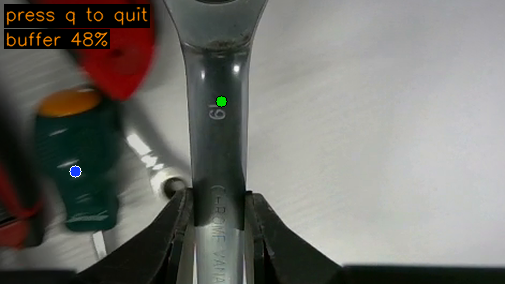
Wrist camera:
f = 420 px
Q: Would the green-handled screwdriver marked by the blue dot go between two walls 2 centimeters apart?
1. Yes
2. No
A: 2.
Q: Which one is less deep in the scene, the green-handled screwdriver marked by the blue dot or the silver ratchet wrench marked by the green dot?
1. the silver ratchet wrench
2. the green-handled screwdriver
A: 1.
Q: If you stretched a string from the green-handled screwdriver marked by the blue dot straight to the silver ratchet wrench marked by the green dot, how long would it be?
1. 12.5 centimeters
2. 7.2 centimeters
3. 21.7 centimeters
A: 2.
